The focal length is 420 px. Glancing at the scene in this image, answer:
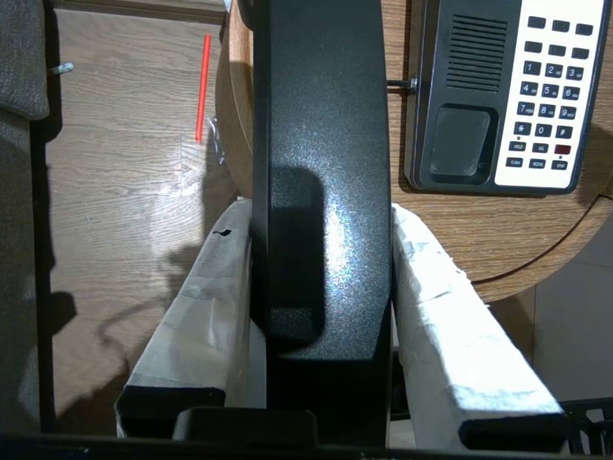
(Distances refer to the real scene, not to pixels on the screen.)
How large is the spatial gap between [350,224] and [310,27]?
0.060 metres

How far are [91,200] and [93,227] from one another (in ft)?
0.175

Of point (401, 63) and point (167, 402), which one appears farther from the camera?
point (401, 63)

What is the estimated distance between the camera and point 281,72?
0.392 feet

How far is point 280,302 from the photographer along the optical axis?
4.45 inches

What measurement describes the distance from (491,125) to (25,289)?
2.280 feet

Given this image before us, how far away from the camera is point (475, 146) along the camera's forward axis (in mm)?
335

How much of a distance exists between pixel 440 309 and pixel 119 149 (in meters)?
0.849

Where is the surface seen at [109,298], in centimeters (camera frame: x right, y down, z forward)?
(-40.8, 14.2, 82.7)

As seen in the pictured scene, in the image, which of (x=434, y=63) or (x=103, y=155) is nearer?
(x=434, y=63)

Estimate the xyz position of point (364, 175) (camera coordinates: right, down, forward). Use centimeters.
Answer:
(1.7, -1.6, 12.1)

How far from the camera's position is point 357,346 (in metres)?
0.114

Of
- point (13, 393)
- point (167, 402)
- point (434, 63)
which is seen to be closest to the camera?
point (167, 402)

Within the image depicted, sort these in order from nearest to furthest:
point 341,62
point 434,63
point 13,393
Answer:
1. point 341,62
2. point 434,63
3. point 13,393

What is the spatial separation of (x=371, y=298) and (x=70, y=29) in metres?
0.912

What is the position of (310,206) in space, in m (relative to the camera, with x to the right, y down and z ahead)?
(0.001, -0.007, 0.117)

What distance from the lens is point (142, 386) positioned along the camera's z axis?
7.2 centimetres

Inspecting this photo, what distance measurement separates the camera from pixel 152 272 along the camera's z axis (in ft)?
2.791

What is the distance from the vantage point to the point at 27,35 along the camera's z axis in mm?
587

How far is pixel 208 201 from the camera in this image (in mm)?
876

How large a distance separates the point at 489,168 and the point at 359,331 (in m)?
0.267

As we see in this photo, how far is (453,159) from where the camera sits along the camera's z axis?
33.7 cm

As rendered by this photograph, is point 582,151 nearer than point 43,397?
Yes
